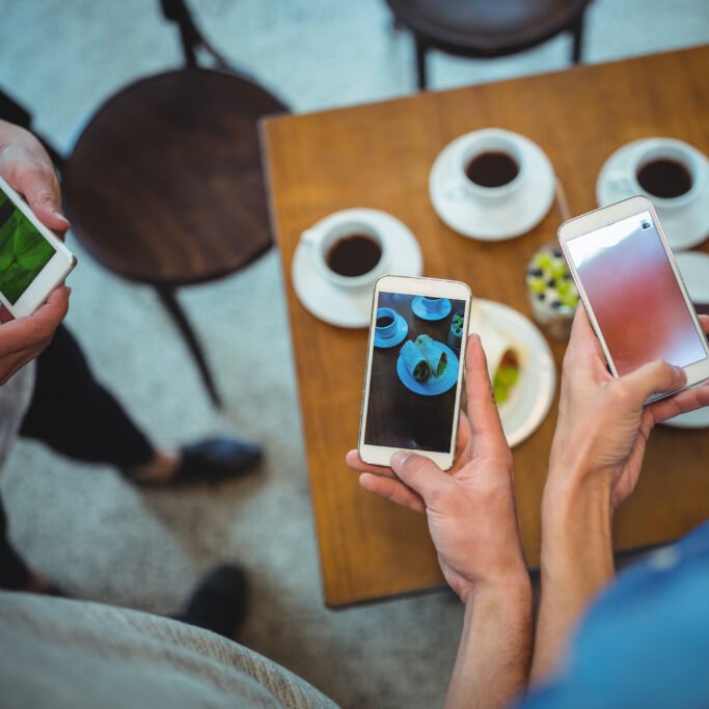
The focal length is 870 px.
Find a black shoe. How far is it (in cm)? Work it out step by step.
Location: (211, 462)
Edges: (133, 482), (261, 450)
Size in the image = √((261 − 133)² + (482 − 450)²) = 132 px
True size ≈ 23.5 cm
Depth = focal length × true size ÷ size in the image = 870 × 23.5 ÷ 132 = 154.9 cm
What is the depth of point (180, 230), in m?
1.311
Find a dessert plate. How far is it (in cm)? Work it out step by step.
Location: (532, 365)
Edges: (495, 301), (537, 429)
Size in the image = √((537 − 495)² + (429 − 301)²) = 135 px
True size ≈ 15.4 cm
Depth = focal length × true size ÷ size in the image = 870 × 15.4 ÷ 135 = 99.2 cm
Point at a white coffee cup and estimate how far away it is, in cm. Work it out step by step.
Location: (653, 156)
Edges: (608, 179), (699, 168)
Size in the image = √((699 − 608)² + (179 − 168)²) = 92 px
True size ≈ 10.5 cm
Depth = focal length × true size ÷ size in the image = 870 × 10.5 ÷ 92 = 99.3 cm
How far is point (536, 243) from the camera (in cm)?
105.0
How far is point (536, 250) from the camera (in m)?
1.049
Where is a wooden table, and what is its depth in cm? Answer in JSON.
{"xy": [495, 270], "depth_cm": 104.6}
